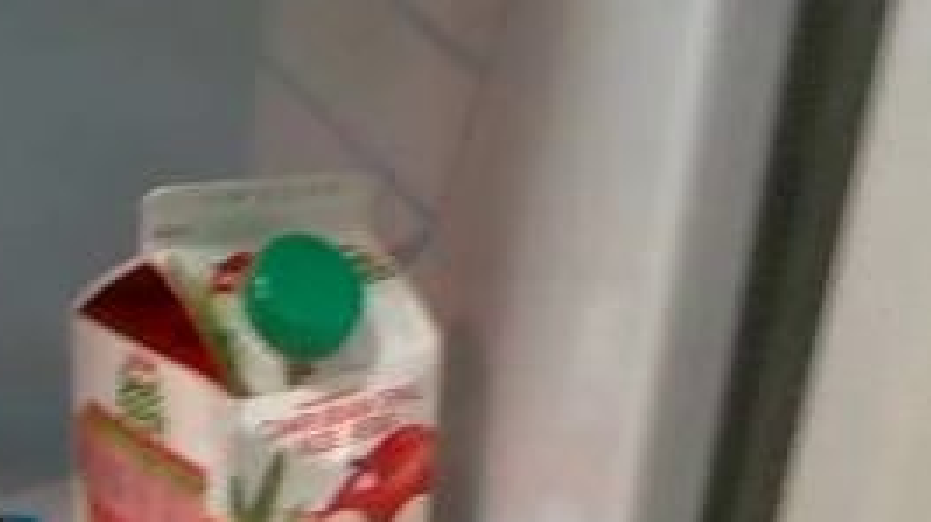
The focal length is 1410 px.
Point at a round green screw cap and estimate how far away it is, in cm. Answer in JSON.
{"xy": [306, 292], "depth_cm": 32.4}
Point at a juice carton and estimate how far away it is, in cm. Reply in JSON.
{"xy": [260, 362], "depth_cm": 31.8}
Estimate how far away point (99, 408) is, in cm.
34.3
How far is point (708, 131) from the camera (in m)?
0.241
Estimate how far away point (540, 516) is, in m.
0.319
